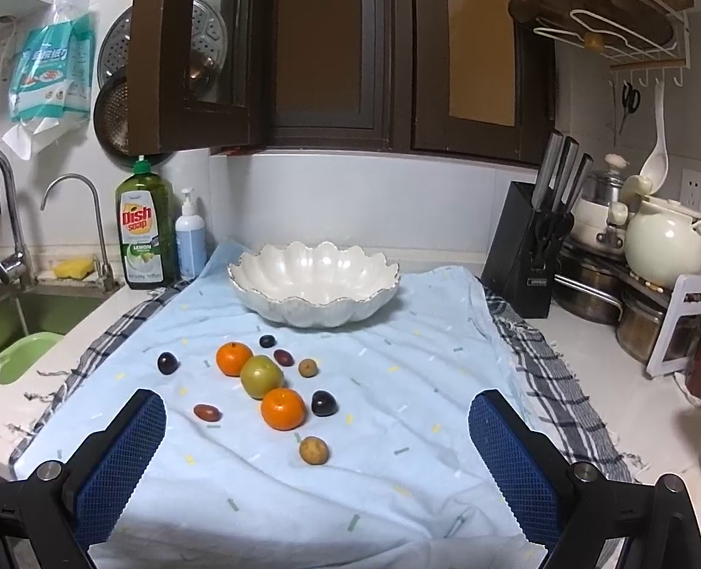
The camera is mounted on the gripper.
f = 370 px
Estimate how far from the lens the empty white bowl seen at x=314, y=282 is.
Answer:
27.5 inches.
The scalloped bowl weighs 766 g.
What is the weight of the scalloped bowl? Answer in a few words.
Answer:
766 g
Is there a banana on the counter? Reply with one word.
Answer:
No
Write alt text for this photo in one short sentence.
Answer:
Gripper fingers face loose fruit on a cloth-covered kitchen counter.
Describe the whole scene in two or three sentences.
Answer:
A kitchen counter is covered with a cloth, with assorted fruit scattered in front of a scalloped bowl. A sink and bottles are on the left, while a knife block and cookware are on the right. Dark cabinets hang above, and two gripper fingers reach in from the bottom corners.
